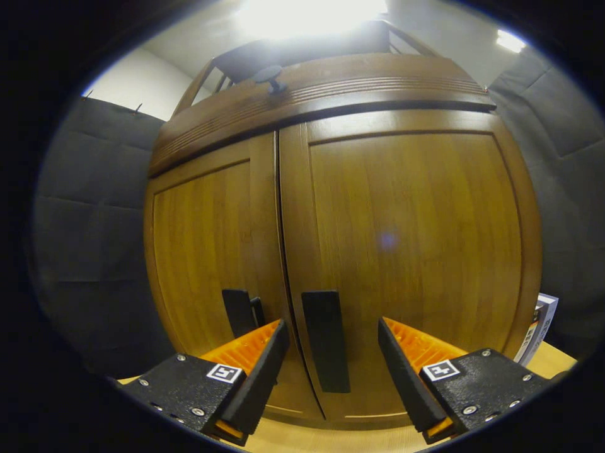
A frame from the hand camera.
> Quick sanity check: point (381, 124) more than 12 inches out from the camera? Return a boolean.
False
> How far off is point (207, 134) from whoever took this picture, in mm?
249 millimetres.
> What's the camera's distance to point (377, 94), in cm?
17.5 centimetres.
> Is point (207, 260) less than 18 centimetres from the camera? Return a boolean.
False
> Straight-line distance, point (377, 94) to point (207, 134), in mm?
238 millimetres.
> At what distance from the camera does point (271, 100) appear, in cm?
22.0 centimetres.
